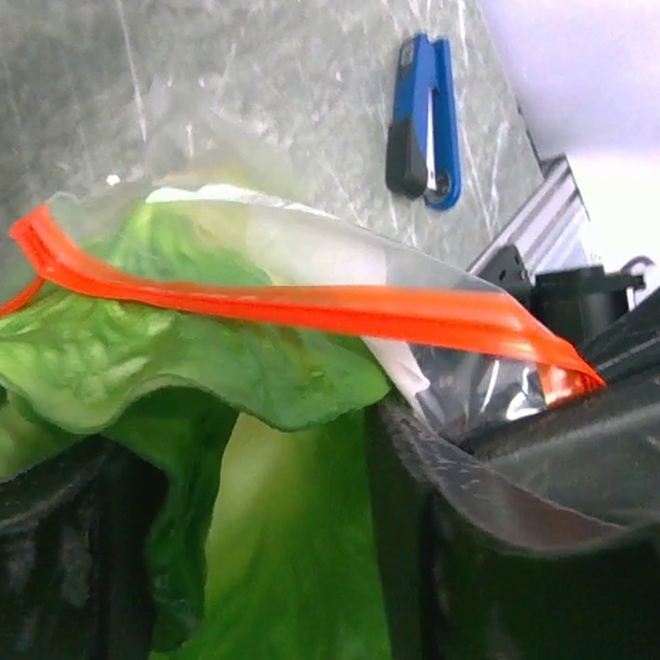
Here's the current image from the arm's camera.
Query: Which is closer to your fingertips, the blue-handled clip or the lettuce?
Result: the lettuce
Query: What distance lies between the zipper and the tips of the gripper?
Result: 1.6 in
